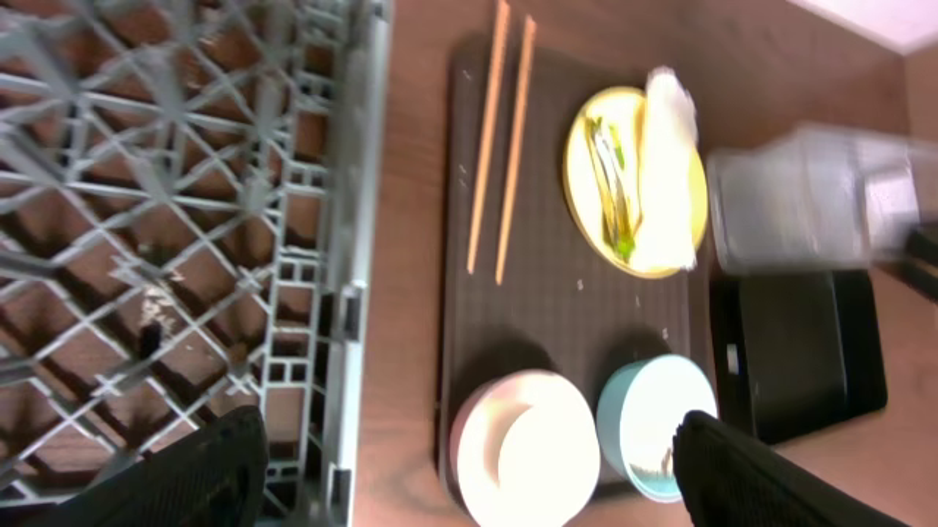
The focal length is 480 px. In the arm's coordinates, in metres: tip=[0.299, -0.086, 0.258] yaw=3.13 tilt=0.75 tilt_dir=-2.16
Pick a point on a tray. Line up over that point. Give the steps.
Tray: pixel (575, 319)
Where the gripper would land: (296, 363)
Error right in the image ≈ 0.242 m
Error up in the image ≈ 0.036 m
Image right, in the arm's axes = (cos(yaw), sin(yaw)) = (cos(3.13), sin(3.13)) = (-1.000, 0.012)
Image up, in the arm's axes = (-sin(yaw), cos(yaw)) = (-0.012, -1.000)
Move = error right * image right + error up * image up = 0.242 * (-1.000, 0.012) + 0.036 * (-0.012, -1.000) = (-0.242, -0.033) m
New position = tip + move = (0.299, -0.086) + (-0.242, -0.033) = (0.057, -0.119) m
Distance to move = sqrt((-0.242)^2 + (-0.033)^2) = 0.244 m
Lined up before moving (within 0.02 m)? 0.244 >= 0.02, so no
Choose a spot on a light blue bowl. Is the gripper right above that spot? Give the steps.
Light blue bowl: pixel (663, 381)
Where the gripper would land: (296, 363)
Error right in the image ≈ 0.329 m
Error up in the image ≈ -0.020 m
Image right, in the arm's axes = (cos(yaw), sin(yaw)) = (cos(3.13), sin(3.13)) = (-1.000, 0.012)
Image up, in the arm's axes = (-sin(yaw), cos(yaw)) = (-0.012, -1.000)
Move = error right * image right + error up * image up = 0.329 * (-1.000, 0.012) + (-0.020) * (-0.012, -1.000) = (-0.329, 0.024) m
New position = tip + move = (0.299, -0.086) + (-0.329, 0.024) = (-0.030, -0.062) m
Distance to move = sqrt((-0.329)^2 + 0.024^2) = 0.330 m
Lined up (within 0.02 m)? 0.330 >= 0.02, so no
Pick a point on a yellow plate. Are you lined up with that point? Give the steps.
Yellow plate: pixel (617, 101)
Where the gripper would land: (296, 363)
Error right in the image ≈ 0.282 m
Error up in the image ≈ 0.250 m
Image right, in the arm's axes = (cos(yaw), sin(yaw)) = (cos(3.13), sin(3.13)) = (-1.000, 0.012)
Image up, in the arm's axes = (-sin(yaw), cos(yaw)) = (-0.012, -1.000)
Move = error right * image right + error up * image up = 0.282 * (-1.000, 0.012) + 0.250 * (-0.012, -1.000) = (-0.285, -0.247) m
New position = tip + move = (0.299, -0.086) + (-0.285, -0.247) = (0.014, -0.333) m
Distance to move = sqrt((-0.285)^2 + (-0.247)^2) = 0.377 m
Lined up (within 0.02 m)? 0.377 >= 0.02, so no
